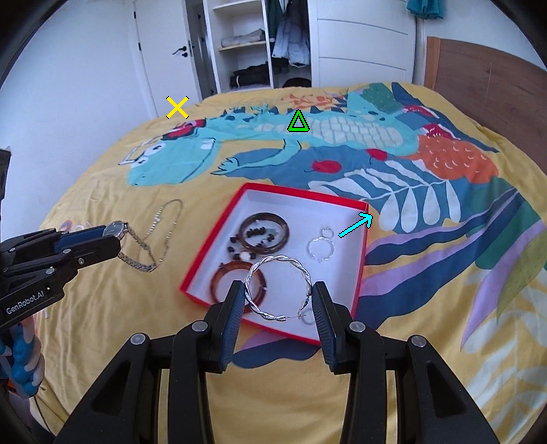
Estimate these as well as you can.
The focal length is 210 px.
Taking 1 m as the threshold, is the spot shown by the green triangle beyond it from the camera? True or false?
False
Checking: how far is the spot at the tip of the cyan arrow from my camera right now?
0.311 m
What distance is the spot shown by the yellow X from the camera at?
1.644 m
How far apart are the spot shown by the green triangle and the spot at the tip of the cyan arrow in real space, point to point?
0.454 m
